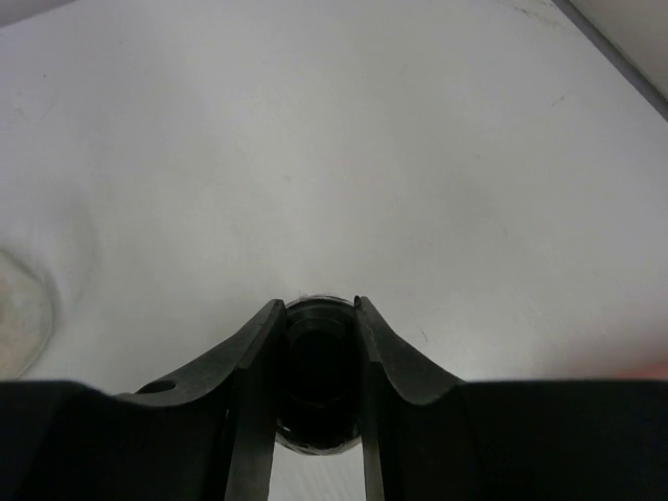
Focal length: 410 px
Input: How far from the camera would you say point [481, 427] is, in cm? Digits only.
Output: 3.1
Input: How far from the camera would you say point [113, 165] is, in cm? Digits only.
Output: 30.8
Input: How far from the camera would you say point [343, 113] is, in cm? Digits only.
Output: 32.8
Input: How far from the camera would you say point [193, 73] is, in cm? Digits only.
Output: 33.7
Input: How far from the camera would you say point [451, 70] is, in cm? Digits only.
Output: 34.6
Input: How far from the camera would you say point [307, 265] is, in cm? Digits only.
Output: 28.6
